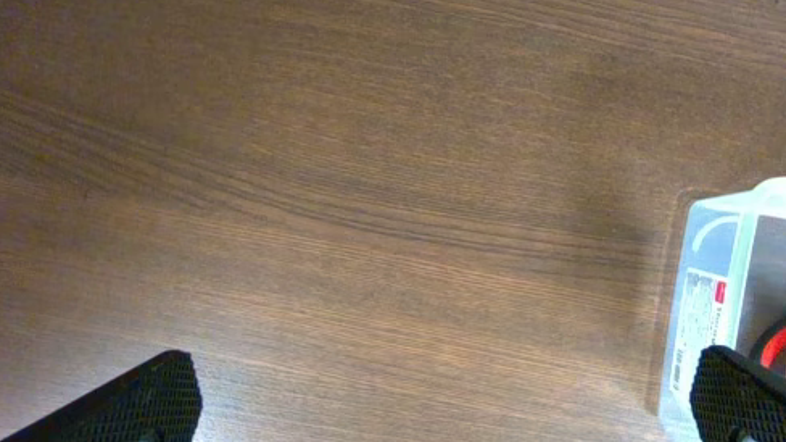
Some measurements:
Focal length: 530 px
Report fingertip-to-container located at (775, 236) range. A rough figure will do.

About 36 centimetres.

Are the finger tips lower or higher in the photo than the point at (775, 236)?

Lower.

